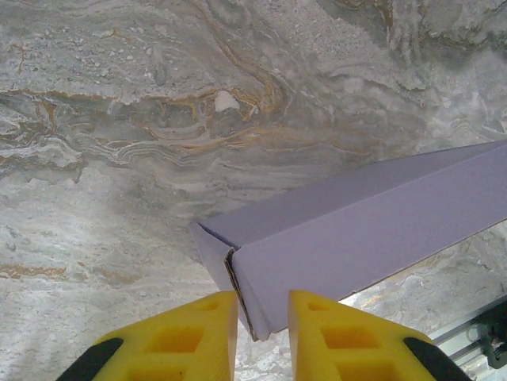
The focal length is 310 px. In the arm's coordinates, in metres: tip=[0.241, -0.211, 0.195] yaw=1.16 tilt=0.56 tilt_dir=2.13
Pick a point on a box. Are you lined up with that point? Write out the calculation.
Box: pixel (331, 237)
Spot straight below the gripper: (230, 276)
Offset right in the image ≈ 0.047 m
Offset up in the image ≈ 0.014 m
Image right, in the arm's axes = (cos(yaw), sin(yaw)) = (cos(1.16), sin(1.16)) = (0.399, 0.917)
Image up, in the arm's axes = (-sin(yaw), cos(yaw)) = (-0.917, 0.399)
Move = offset right × image right + offset up × image up = 0.047 × (0.399, 0.917) + 0.014 × (-0.917, 0.399) = (0.006, 0.049) m
Goal = tip + move = (0.241, -0.211) + (0.006, 0.049) = (0.247, -0.162) m
Length of the move = √(0.006² + 0.049²) = 0.049 m
Lined up (within 0.02 m)? 0.049 ≥ 0.02, so no
